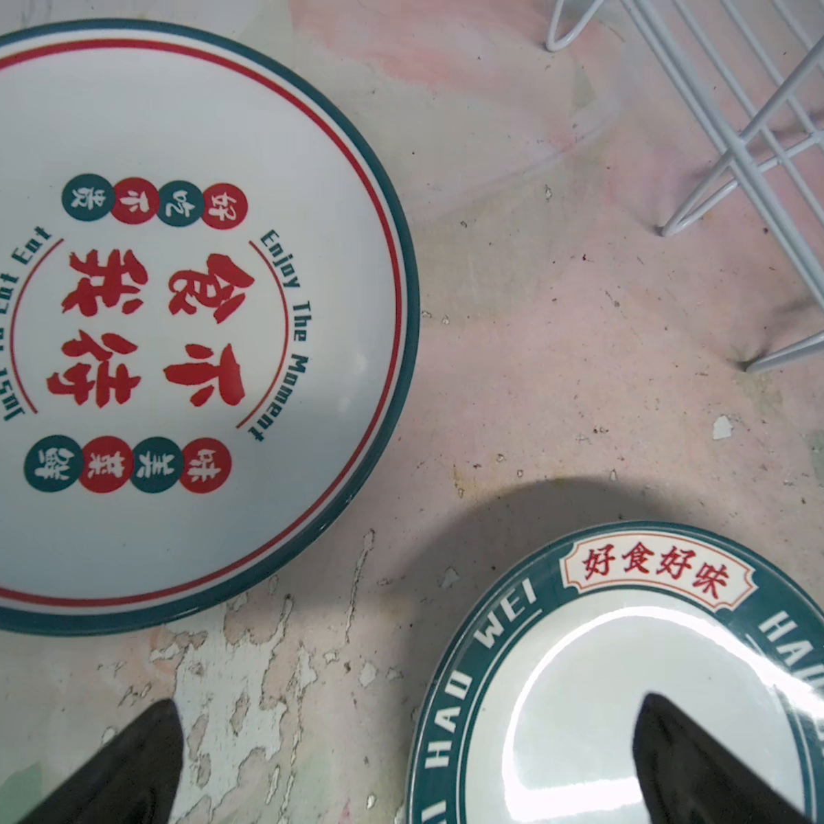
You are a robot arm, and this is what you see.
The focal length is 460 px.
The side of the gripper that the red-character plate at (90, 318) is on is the left.
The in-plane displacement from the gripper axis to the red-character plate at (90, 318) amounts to 11 cm left and 5 cm up.
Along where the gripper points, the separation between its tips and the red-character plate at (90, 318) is 11 cm.
